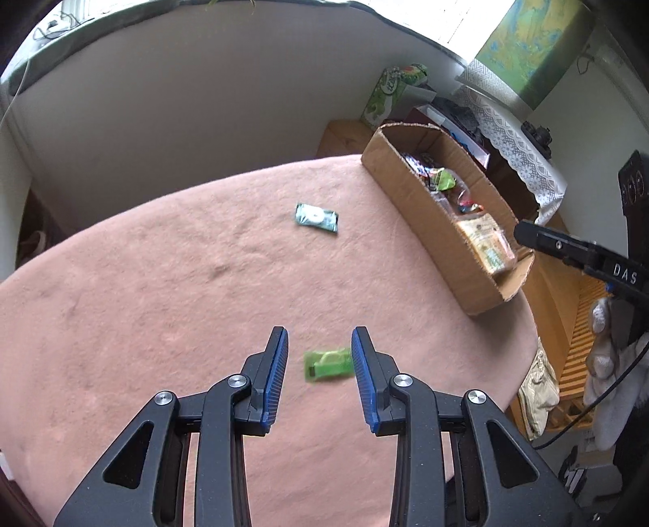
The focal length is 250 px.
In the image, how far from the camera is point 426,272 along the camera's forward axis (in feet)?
0.899

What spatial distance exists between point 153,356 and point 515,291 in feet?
1.202

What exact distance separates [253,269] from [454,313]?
22.8 cm

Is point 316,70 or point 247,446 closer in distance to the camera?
point 247,446

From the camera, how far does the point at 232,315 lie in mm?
196

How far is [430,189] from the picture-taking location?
0.308m

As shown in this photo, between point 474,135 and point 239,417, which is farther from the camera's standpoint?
point 474,135

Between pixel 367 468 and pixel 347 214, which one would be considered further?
pixel 347 214

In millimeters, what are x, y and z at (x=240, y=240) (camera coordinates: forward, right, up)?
(225, -74, 28)

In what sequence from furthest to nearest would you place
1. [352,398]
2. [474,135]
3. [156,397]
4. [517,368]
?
[474,135] → [517,368] → [352,398] → [156,397]

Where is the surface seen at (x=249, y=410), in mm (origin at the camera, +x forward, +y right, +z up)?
(69, -22, -45)

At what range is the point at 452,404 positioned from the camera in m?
0.068

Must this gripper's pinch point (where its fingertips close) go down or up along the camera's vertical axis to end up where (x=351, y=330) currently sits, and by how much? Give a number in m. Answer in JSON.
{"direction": "down", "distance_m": 0.020}

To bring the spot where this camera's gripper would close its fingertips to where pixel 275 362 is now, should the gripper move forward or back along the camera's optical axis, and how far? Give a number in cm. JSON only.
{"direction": "back", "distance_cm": 3.8}

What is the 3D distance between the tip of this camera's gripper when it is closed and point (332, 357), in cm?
8.2

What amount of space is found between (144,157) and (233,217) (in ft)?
1.806

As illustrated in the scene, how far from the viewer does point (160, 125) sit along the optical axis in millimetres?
461

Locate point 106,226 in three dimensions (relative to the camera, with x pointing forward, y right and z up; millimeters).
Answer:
(187, -222, 46)

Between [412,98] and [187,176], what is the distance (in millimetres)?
804

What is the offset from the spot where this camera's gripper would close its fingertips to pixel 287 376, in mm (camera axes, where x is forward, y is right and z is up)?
(58, -26, -52)

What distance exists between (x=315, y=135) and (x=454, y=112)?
622mm

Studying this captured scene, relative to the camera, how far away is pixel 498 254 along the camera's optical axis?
27.4 centimetres

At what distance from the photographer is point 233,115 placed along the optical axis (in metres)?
0.574

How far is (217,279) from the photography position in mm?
204

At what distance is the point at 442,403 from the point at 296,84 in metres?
0.779

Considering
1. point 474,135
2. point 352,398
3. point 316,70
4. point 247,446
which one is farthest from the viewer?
point 474,135

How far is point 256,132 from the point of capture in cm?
67.8
